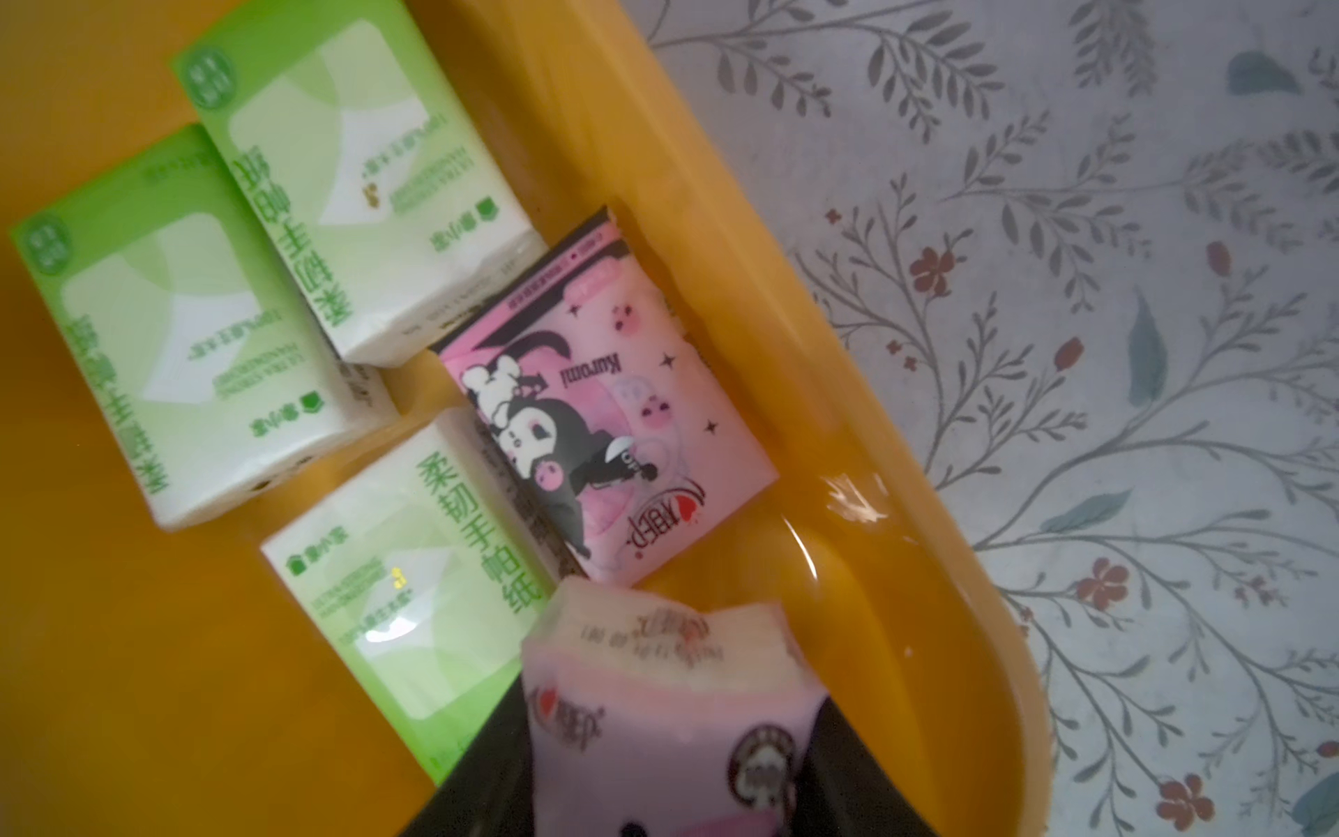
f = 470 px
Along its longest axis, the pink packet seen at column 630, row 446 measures 70 mm.
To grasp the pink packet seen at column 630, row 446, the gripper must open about 50 mm.
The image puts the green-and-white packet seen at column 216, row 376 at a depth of 105 mm.
